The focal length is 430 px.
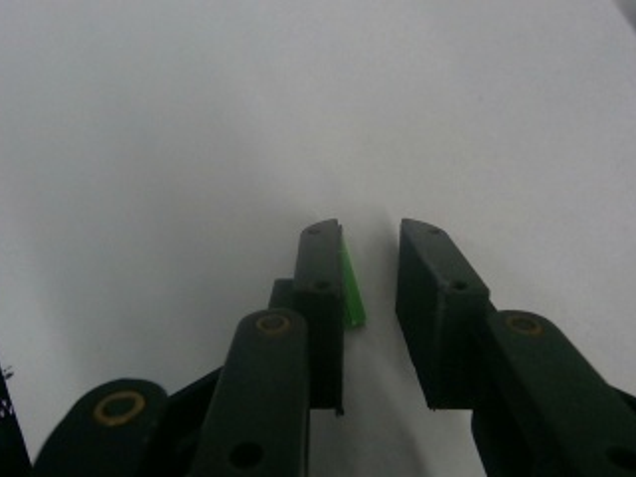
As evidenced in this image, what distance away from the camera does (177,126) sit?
0.421 feet

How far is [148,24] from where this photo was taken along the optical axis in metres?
0.133

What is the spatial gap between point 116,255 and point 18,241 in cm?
3.1

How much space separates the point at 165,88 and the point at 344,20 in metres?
0.057

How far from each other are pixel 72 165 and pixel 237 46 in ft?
0.200

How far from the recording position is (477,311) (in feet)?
0.237

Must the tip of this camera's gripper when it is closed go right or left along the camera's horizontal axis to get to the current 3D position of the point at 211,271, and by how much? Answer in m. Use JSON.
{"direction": "left", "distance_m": 0.041}

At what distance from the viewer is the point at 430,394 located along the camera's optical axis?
0.078 metres

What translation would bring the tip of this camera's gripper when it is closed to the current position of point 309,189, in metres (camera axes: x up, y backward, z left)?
(0.020, -0.010, 0.014)

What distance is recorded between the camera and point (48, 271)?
5.01 inches

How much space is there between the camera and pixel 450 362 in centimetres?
7.5

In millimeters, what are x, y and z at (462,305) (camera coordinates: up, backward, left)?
(-11, -72, -24)

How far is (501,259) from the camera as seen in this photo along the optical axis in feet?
0.372

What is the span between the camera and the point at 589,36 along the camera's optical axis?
0.386 ft

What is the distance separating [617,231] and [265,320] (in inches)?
3.82

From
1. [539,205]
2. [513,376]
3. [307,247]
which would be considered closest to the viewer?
[513,376]

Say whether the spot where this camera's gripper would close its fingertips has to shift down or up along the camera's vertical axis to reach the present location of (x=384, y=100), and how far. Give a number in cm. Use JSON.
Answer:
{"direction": "up", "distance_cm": 4.6}

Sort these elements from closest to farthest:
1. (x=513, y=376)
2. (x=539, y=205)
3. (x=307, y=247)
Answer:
(x=513, y=376) < (x=307, y=247) < (x=539, y=205)

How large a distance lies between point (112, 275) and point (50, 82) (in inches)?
2.53

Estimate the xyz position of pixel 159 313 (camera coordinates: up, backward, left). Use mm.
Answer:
(-21, -122, 44)

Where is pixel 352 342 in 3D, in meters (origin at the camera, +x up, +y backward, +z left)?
(-0.028, -0.115, -0.009)

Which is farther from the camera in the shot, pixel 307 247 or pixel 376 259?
pixel 376 259

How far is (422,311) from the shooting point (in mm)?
81

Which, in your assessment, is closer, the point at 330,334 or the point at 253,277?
the point at 330,334

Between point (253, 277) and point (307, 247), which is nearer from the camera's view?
point (307, 247)

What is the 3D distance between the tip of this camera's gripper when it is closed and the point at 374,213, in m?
0.015

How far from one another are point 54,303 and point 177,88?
0.237 feet
